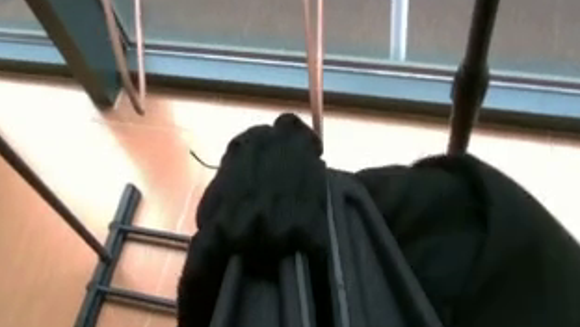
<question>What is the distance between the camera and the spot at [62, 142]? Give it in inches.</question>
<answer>roughly 62.6 in</answer>
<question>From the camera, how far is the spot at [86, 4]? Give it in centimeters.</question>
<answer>roughly 144.4 cm</answer>
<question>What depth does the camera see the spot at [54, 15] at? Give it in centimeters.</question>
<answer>roughly 135.2 cm</answer>
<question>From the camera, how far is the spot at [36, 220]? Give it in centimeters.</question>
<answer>roughly 148.3 cm</answer>
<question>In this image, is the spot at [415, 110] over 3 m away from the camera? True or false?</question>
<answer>false</answer>
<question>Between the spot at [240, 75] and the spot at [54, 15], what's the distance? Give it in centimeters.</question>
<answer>roughly 45.2 cm</answer>
